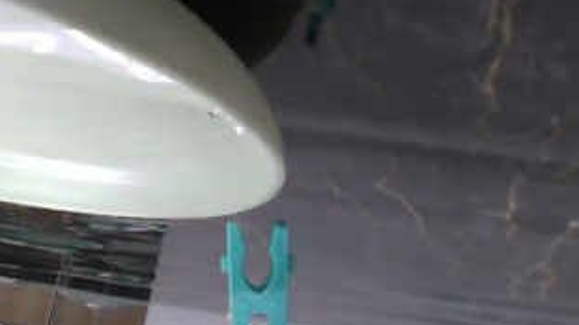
Give the depth of the point at (2,47) relative to the camera.
A. 20in B. 44in C. 9in
-> C
What is the depth value of the point at (486,299)?
A. 10in B. 21in C. 2in D. 5in
-> B
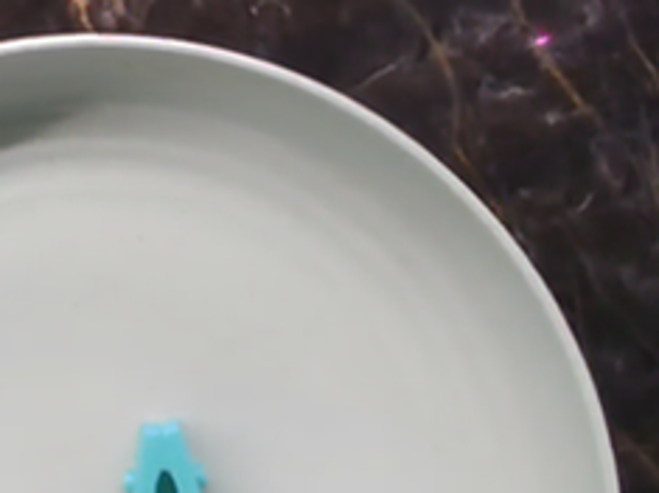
Give the depth of the point at (621,404) relative to the camera.
A. 5in B. 11in C. 7in
-> B
What is the depth value of the point at (581,211)?
A. 11in B. 6in C. 3in D. 21in
-> A
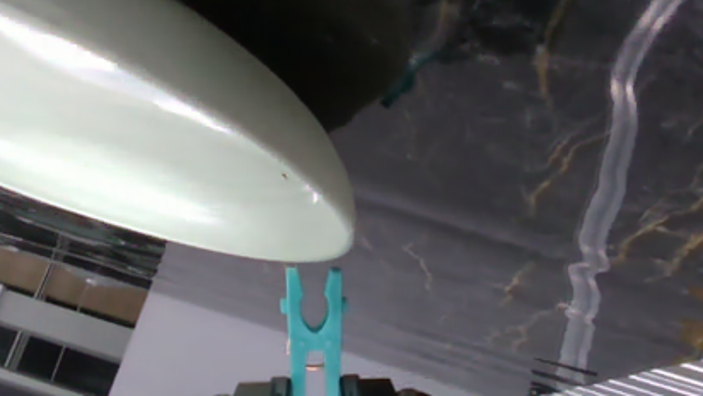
Give the depth of the point at (487,17) relative to the camera.
A. 12in B. 6in
-> B
What is the depth value of the point at (400,122)?
A. 5in B. 8in C. 21in D. 13in
-> B
